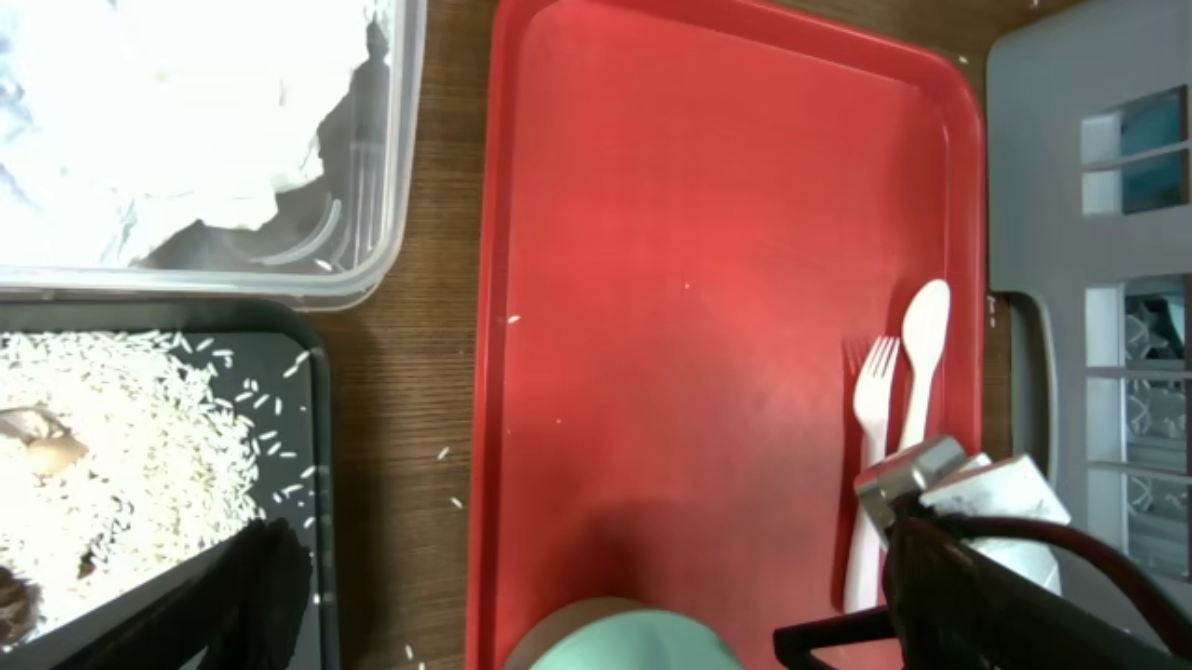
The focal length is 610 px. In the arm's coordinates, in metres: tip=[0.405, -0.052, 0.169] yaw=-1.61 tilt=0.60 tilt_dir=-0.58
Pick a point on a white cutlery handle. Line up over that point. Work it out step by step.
White cutlery handle: at (863, 564)
Going straight down, the gripper lands at: (456, 431)
Offset right in the image: about 0.220 m
Offset up in the image: about -0.077 m
Image right, in the arm's axes = (cos(yaw), sin(yaw)) = (cos(-1.61), sin(-1.61)) = (-0.039, -0.999)
Image up, in the arm's axes = (-sin(yaw), cos(yaw)) = (0.999, -0.039)
Move = offset right * image right + offset up * image up = 0.220 * (-0.039, -0.999) + (-0.077) * (0.999, -0.039) = (-0.086, -0.217) m
New position = tip + move = (0.405, -0.052) + (-0.086, -0.217) = (0.319, -0.269) m
Distance to move = sqrt((-0.086)^2 + (-0.217)^2) = 0.233 m
Lined up before the move (within 0.02 m)? 0.233 >= 0.02, so no
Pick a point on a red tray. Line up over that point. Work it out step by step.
Red tray: at (734, 187)
Going straight down, the gripper lands at: (456, 431)
Offset right in the image: about 0.139 m
Offset up in the image: about 0.125 m
Image right, in the arm's axes = (cos(yaw), sin(yaw)) = (cos(-1.61), sin(-1.61)) = (-0.039, -0.999)
Image up, in the arm's axes = (-sin(yaw), cos(yaw)) = (0.999, -0.039)
Move = offset right * image right + offset up * image up = 0.139 * (-0.039, -0.999) + 0.125 * (0.999, -0.039) = (0.119, -0.144) m
New position = tip + move = (0.405, -0.052) + (0.119, -0.144) = (0.524, -0.196) m
Distance to move = sqrt(0.119^2 + (-0.144)^2) = 0.187 m
Lined up before the move (within 0.02 m)? 0.187 >= 0.02, so no
